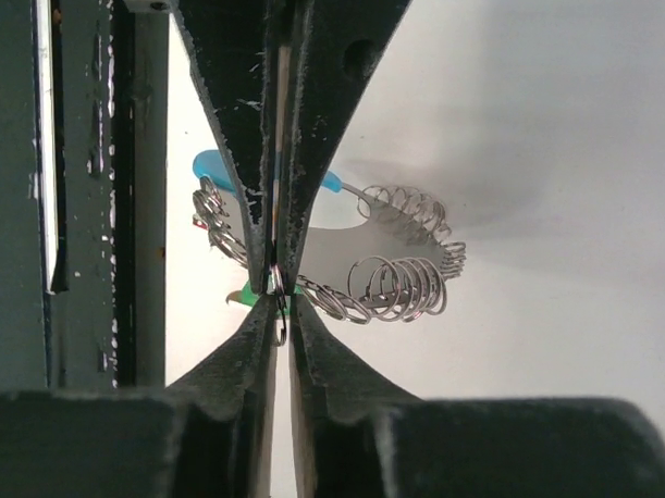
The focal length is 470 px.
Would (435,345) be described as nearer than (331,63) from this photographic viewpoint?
No

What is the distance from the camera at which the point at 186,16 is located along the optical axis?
8.4 cm

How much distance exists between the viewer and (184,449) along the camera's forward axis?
31mm

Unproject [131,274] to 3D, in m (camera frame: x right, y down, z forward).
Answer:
(-0.155, 0.020, 0.346)

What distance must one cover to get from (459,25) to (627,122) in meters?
0.11

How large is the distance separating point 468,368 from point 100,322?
10.70 inches

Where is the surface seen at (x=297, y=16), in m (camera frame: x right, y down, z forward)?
(-0.007, -0.044, 0.088)

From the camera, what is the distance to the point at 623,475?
0.107 ft

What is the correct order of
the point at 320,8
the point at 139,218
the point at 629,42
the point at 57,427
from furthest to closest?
the point at 139,218
the point at 629,42
the point at 320,8
the point at 57,427

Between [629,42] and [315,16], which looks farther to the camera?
[629,42]

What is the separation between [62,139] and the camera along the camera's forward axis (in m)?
0.33

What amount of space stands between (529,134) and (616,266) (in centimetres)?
9.9

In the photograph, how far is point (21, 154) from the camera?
1.065ft

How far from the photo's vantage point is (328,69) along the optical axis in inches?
3.79

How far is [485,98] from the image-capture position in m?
0.29

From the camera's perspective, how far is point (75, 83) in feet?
1.03

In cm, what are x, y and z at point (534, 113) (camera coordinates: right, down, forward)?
(12.1, -8.2, 29.4)

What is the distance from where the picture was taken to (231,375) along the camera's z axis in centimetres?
8.3

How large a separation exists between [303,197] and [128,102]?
0.855 feet

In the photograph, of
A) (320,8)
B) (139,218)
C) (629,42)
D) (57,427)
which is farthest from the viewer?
(139,218)

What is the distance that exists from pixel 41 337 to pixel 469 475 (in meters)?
0.40

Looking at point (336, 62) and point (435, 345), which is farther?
point (435, 345)

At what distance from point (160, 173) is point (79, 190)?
63mm
